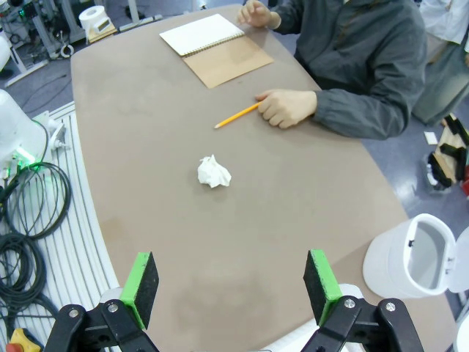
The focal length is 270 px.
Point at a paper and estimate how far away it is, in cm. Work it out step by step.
Position in the image: (214, 175)
Edges: (202, 183), (221, 166)
Apparent span = √((221 − 202)² + (183 − 166)²) = 25 px
Real span ≈ 4.7 cm
Depth = focal length × real span / apparent span = 270 × 4.7 / 25 = 50.8 cm
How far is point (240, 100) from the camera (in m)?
0.599
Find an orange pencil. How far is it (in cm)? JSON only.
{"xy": [250, 109], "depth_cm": 58.4}
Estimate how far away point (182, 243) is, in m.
0.463
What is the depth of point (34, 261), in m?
0.535
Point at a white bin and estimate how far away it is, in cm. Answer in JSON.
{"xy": [414, 260], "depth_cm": 43.6}
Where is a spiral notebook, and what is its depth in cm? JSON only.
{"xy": [217, 50], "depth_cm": 66.5}
